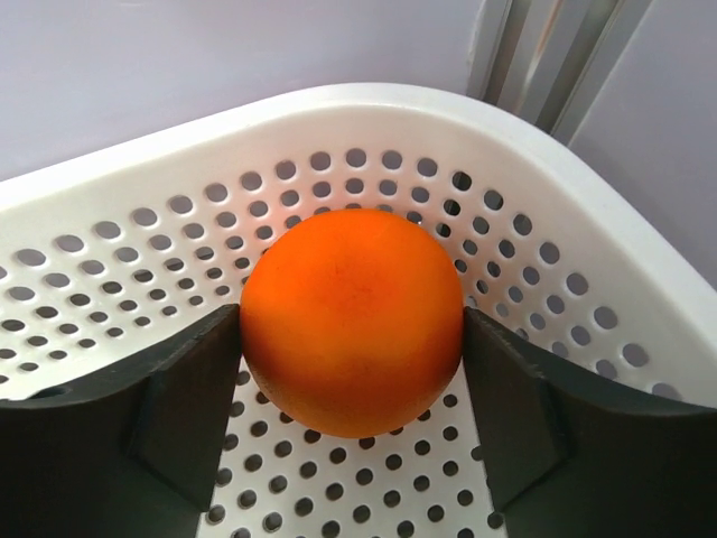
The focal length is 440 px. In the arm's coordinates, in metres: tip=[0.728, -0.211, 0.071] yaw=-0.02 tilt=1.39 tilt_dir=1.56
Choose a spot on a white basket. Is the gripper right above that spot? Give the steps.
White basket: at (130, 238)
Going straight down, the gripper lands at: (351, 321)
Error right in the picture ≈ -0.070 m
Error up in the picture ≈ 0.019 m
Picture right, in the arm's axes = (cos(yaw), sin(yaw)) = (cos(-0.02), sin(-0.02)) = (1.000, -0.020)
Picture up, in the arm's axes = (-sin(yaw), cos(yaw)) = (0.020, 1.000)
Move = error right · picture right + error up · picture up = -0.070 · (1.000, -0.020) + 0.019 · (0.020, 1.000) = (-0.070, 0.020) m
Target = tip + move = (0.728, -0.211) + (-0.070, 0.020) = (0.658, -0.191) m
Length of the move = √((-0.070)² + 0.020²) = 0.073 m
Lined up (within 0.02 m)? 0.073 ≥ 0.02, so no
